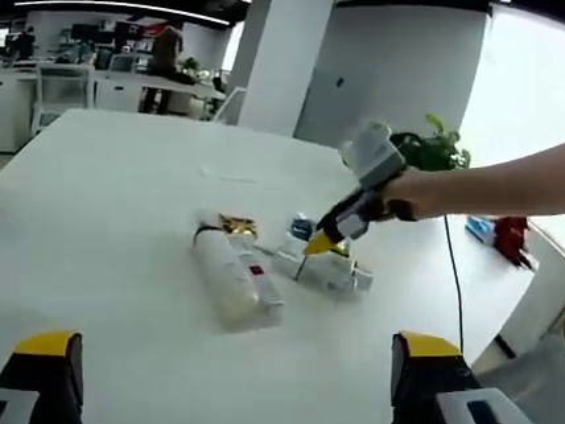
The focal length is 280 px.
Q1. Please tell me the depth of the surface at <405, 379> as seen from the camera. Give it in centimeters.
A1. approx. 8.3 centimeters

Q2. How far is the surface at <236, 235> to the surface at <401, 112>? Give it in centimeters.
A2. approx. 285.1 centimeters

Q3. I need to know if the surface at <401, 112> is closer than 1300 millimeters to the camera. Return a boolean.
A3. false

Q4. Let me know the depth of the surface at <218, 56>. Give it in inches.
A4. approx. 208.4 inches

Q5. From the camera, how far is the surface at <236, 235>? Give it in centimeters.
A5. approx. 42.9 centimeters

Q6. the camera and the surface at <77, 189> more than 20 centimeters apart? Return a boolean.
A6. true

